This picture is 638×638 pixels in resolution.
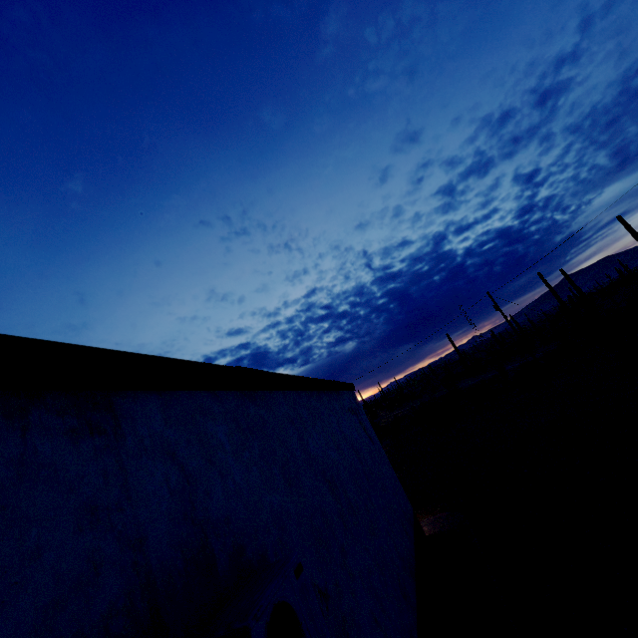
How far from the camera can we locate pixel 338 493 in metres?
4.82

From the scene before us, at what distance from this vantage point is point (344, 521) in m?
4.48

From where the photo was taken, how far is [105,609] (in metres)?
1.45

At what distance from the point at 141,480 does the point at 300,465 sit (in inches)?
98.5

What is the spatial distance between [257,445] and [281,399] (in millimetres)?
1285

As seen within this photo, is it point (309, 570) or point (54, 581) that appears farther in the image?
point (309, 570)

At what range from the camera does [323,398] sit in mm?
6871

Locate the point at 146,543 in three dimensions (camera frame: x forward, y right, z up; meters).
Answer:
(1.77, -0.96, -1.25)

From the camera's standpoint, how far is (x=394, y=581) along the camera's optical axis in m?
5.09

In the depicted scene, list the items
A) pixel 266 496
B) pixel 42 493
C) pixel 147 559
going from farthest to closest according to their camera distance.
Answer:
pixel 266 496 > pixel 147 559 > pixel 42 493

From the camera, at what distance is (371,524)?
18.0ft

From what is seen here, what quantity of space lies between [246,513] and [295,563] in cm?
65

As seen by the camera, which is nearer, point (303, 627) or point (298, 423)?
point (303, 627)

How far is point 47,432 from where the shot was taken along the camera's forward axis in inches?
63.1

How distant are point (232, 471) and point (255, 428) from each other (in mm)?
761

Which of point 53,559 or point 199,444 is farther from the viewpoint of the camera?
point 199,444

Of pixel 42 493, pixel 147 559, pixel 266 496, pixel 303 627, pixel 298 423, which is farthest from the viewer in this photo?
pixel 298 423

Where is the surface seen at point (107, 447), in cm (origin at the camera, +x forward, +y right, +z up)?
(185, -123, -74)

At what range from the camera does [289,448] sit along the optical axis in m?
4.07

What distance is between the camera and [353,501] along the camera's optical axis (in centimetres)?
525

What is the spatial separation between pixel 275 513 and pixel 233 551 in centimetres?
77

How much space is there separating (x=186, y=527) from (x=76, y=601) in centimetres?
73

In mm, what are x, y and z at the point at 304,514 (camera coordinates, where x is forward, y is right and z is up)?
(3551, -161, -2180)
